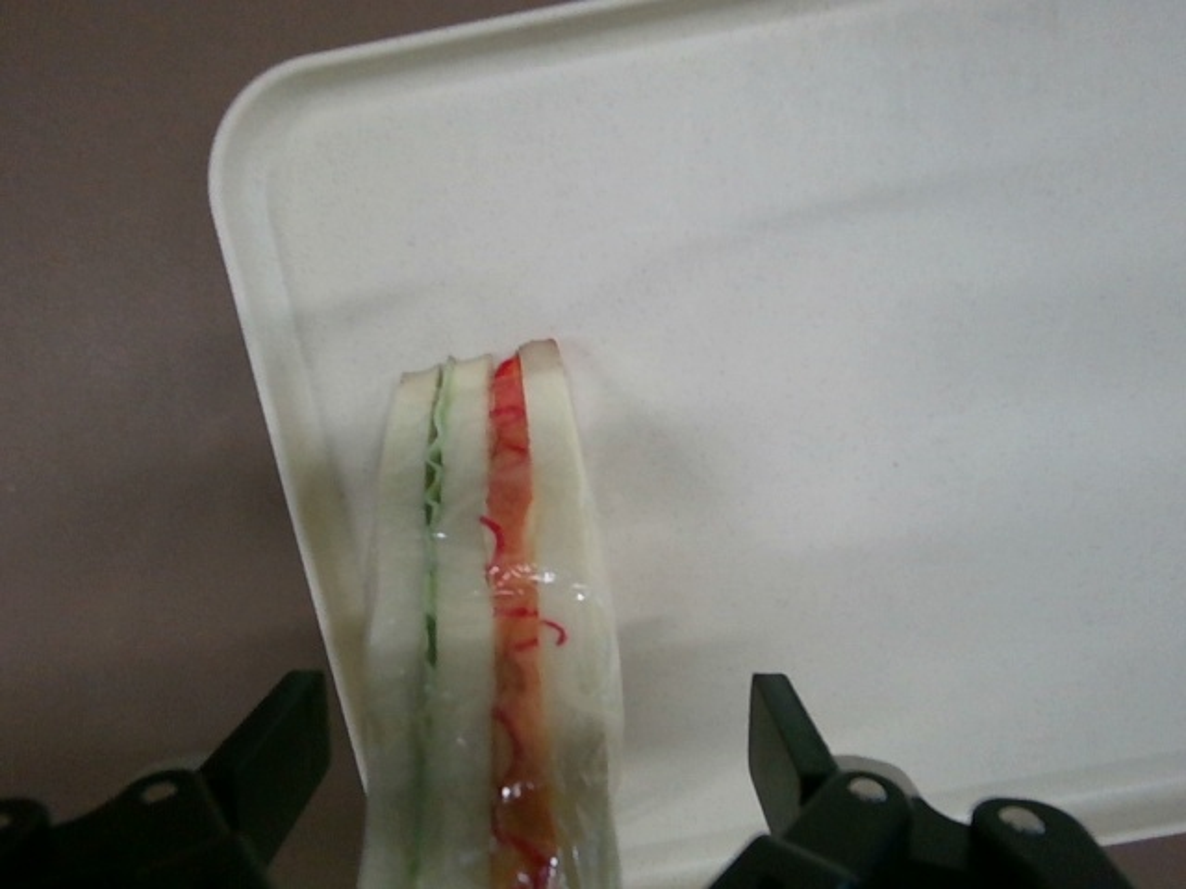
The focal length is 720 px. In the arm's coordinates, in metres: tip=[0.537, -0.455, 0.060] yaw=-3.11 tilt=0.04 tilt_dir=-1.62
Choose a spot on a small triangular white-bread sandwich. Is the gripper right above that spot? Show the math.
Small triangular white-bread sandwich: at (497, 613)
Spot straight below the gripper: (544, 684)
Gap right in the image ≈ -0.009 m
Gap up in the image ≈ 0.018 m
Image right, in the arm's axes = (cos(yaw), sin(yaw)) = (cos(-3.11), sin(-3.11)) = (-1.000, -0.032)
Image up, in the arm's axes = (-sin(yaw), cos(yaw)) = (0.032, -1.000)
Move = gap right × image right + gap up × image up = -0.009 × (-1.000, -0.032) + 0.018 × (0.032, -1.000) = (0.010, -0.018) m
New position = tip + move = (0.537, -0.455) + (0.010, -0.018) = (0.547, -0.473) m
Length of the move = √(0.010² + (-0.018)²) = 0.021 m
Lined up (within 0.02 m)? 0.021 ≥ 0.02, so no
